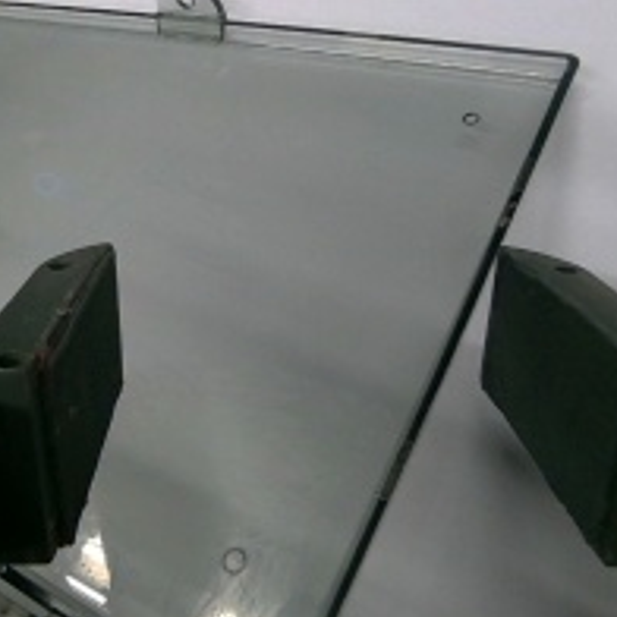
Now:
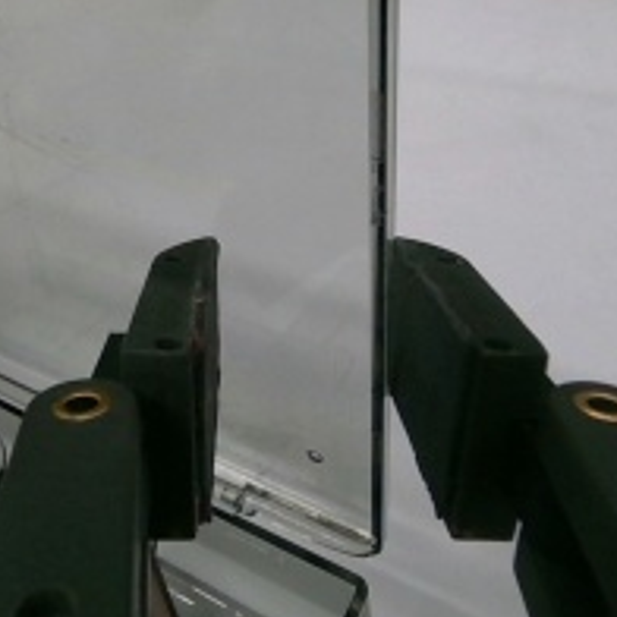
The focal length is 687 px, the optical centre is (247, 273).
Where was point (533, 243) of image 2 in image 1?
[580, 3]
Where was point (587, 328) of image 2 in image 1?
out of view
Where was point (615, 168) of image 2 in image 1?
out of view
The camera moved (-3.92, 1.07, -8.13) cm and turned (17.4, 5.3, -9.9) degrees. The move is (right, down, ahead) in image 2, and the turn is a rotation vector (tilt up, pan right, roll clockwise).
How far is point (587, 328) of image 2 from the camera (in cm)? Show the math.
In image 1: out of view, so can't triangulate
Depth ≈ 20.6 cm
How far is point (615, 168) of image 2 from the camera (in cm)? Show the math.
In image 1: out of view, so can't triangulate
Depth ≈ 25.0 cm
